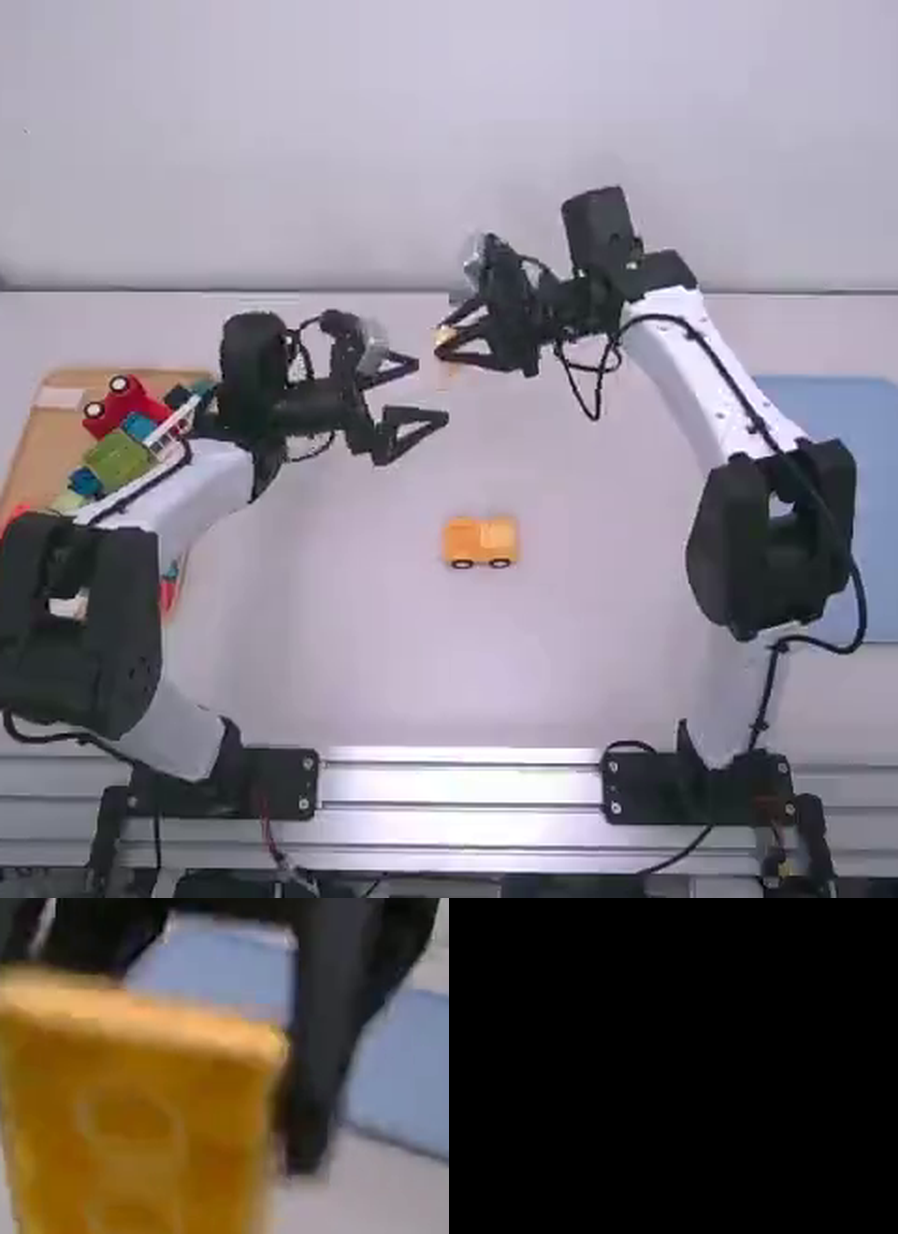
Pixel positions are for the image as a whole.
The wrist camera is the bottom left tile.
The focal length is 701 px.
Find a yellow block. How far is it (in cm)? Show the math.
Pixel: (133, 1152)
Edge pixels: (1, 1134), (270, 1168)
Apparent size = sqrt((270 - 1)^2 + (1168 - 1134)^2) = 271 px
Physical size ≈ 3.1 cm
Distance from the camera = focal length * physical size / apparent size = 701 * 3.1 / 271 = 8.0 cm
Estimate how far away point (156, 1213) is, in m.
0.08
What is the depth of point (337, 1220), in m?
0.47
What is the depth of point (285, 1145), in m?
0.07
